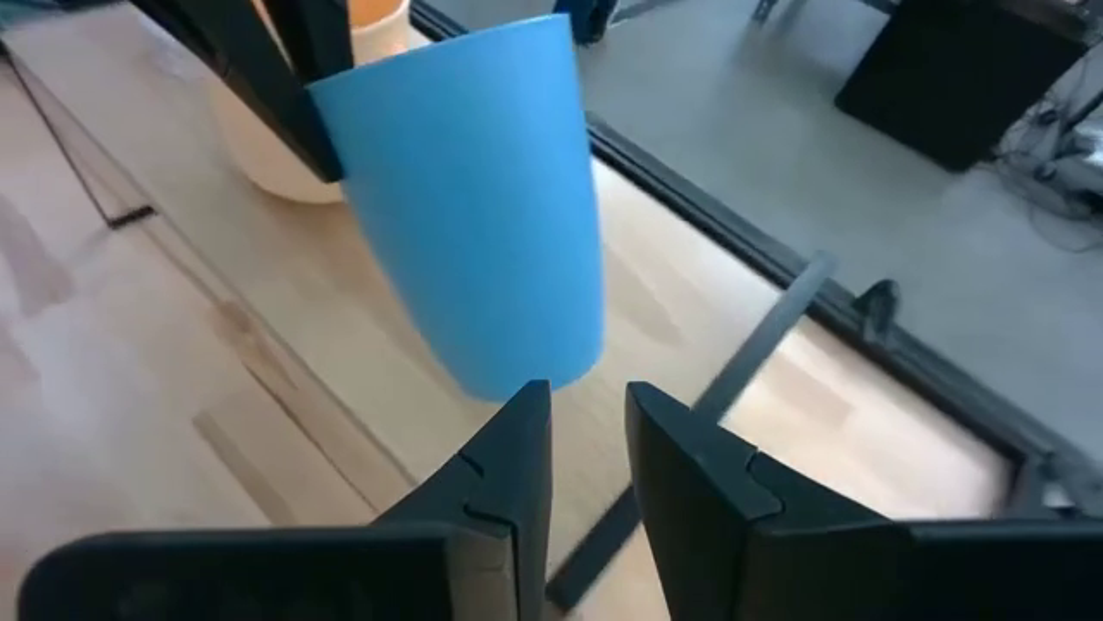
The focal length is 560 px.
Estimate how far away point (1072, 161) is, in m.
2.27
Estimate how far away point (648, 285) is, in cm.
27.8
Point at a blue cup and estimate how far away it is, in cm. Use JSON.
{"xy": [454, 119], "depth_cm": 13.1}
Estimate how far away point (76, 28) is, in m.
0.31
